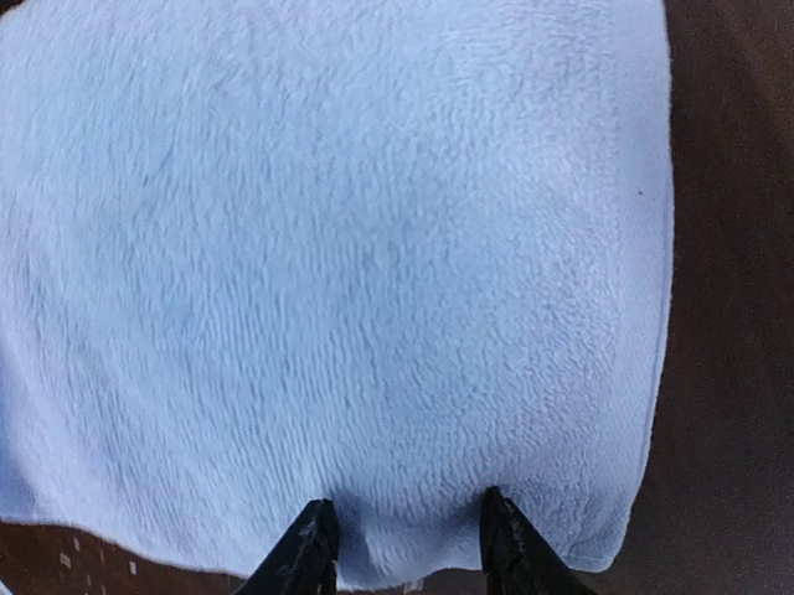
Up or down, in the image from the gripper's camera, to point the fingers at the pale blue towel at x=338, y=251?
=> up
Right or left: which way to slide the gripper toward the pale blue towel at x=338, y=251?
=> left
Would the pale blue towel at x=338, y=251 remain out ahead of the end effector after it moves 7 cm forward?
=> no
